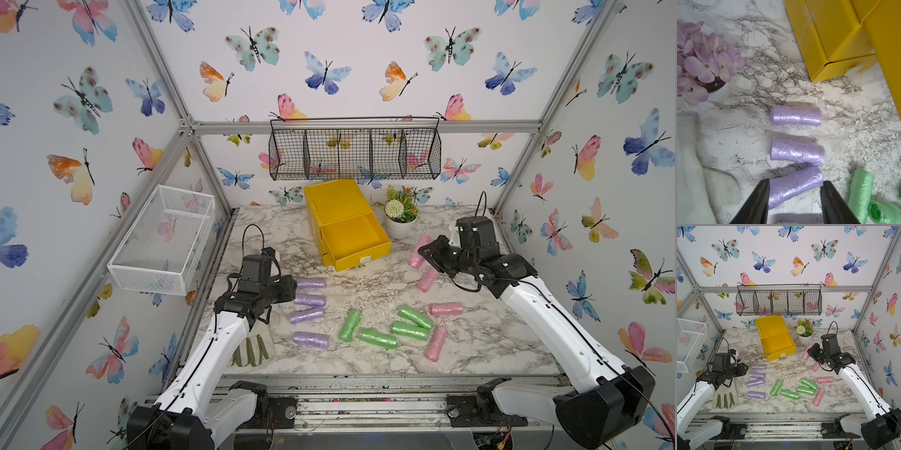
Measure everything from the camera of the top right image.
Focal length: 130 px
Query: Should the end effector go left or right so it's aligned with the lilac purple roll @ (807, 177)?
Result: right
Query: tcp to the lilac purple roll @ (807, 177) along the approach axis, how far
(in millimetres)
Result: 87 millimetres
